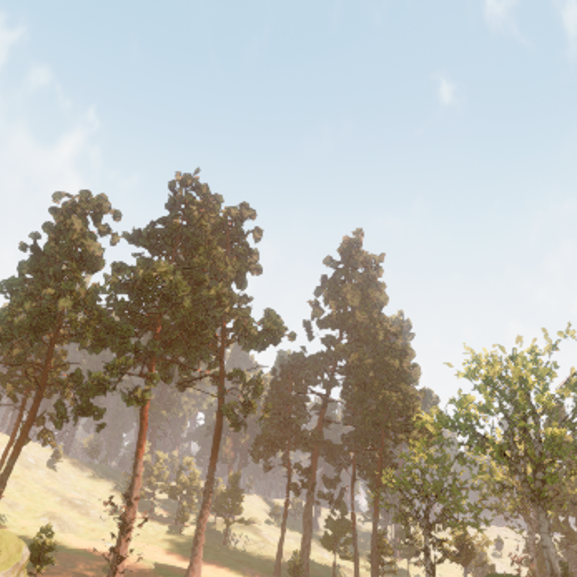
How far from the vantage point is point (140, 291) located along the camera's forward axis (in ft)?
144

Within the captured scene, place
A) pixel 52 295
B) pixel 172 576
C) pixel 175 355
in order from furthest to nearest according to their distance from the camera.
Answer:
pixel 175 355 → pixel 172 576 → pixel 52 295

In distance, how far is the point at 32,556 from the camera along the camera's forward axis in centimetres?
3052

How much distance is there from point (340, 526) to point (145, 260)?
39836 mm

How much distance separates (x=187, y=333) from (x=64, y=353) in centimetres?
1372

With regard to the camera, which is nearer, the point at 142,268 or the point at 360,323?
the point at 142,268

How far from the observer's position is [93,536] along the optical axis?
57711mm

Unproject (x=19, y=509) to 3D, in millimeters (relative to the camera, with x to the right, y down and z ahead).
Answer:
(-30689, 25078, 58988)

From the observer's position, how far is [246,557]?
63.5 m

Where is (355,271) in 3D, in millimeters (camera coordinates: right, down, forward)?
(8419, -2148, 70147)

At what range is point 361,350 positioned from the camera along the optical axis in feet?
218

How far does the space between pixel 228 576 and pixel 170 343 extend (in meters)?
23.8

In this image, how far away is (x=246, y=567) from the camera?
193ft

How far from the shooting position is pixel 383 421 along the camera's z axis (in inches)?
2280

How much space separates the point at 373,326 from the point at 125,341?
3378 cm

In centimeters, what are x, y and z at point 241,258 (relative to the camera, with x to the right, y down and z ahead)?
(-510, -312, 5572)

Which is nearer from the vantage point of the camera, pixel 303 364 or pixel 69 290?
pixel 69 290

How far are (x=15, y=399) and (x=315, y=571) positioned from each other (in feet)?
133

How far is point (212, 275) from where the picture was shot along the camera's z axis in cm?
5274

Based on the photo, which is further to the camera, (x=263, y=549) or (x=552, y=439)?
(x=263, y=549)

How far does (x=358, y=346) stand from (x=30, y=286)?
126 ft

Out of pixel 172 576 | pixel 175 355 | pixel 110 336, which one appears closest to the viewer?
pixel 110 336

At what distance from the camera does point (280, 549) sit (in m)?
59.8
